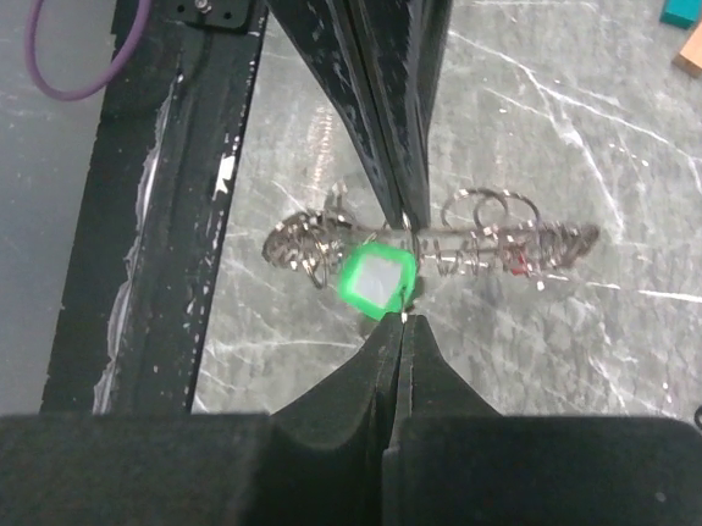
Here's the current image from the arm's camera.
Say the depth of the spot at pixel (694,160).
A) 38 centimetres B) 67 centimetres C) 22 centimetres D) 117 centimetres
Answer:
A) 38 centimetres
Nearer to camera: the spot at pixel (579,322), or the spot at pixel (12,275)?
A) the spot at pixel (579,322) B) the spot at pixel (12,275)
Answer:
A) the spot at pixel (579,322)
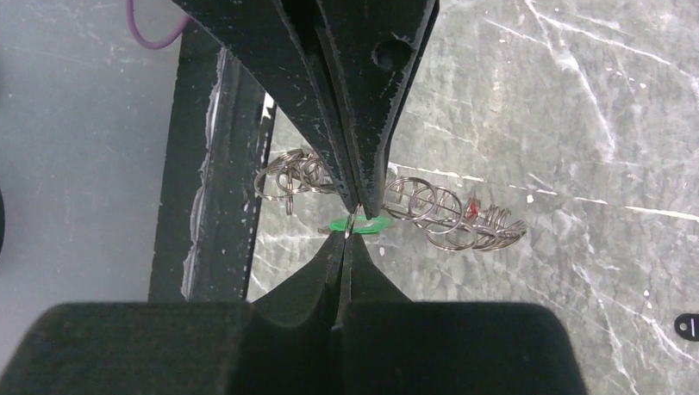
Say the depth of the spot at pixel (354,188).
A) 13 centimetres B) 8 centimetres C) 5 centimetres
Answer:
A) 13 centimetres
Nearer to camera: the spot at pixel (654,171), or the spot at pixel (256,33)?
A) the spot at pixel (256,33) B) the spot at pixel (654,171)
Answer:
A) the spot at pixel (256,33)
